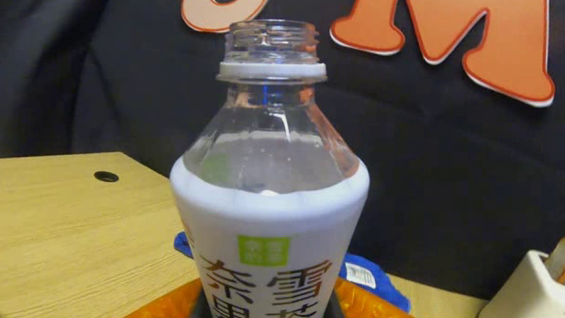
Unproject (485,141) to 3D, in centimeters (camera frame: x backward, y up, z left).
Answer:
(-29.1, 2.2, -24.4)

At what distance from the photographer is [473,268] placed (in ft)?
1.037

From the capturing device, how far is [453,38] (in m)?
0.287

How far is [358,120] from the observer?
368 millimetres

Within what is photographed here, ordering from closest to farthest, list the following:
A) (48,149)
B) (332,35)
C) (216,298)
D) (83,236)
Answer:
(216,298)
(83,236)
(332,35)
(48,149)

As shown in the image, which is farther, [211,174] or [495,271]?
[495,271]

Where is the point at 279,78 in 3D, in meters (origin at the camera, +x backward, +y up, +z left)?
(-0.072, 0.023, 0.001)

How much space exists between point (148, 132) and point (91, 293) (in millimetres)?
436

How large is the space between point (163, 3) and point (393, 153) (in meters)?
0.598

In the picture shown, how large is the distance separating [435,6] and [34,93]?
0.880 m

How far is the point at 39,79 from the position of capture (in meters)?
0.548

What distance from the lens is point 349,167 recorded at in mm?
78

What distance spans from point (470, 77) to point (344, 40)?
0.575 feet

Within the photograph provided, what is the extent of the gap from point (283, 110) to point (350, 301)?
96mm

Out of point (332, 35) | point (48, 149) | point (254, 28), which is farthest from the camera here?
point (48, 149)

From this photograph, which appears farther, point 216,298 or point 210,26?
point 210,26

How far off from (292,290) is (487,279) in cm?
39.9

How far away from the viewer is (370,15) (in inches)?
13.28

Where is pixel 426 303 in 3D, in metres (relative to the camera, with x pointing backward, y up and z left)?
(-0.316, -0.219, -0.195)

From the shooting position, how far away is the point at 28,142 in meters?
0.559

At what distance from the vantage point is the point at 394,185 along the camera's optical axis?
1.171 ft

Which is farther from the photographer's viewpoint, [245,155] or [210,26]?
[210,26]

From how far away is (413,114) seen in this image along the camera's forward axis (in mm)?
333
